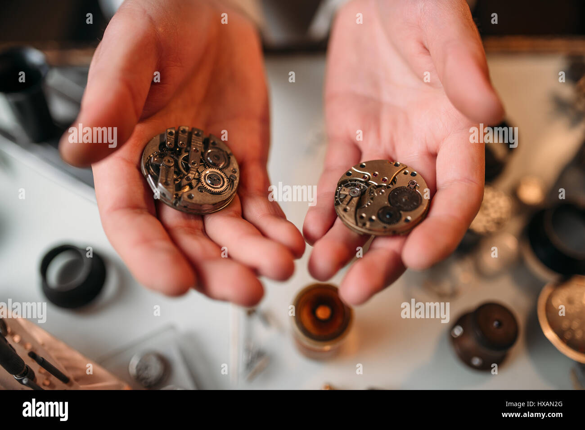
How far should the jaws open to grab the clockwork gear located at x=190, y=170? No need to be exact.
About 4 cm
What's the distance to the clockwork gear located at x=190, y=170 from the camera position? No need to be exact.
About 22 cm
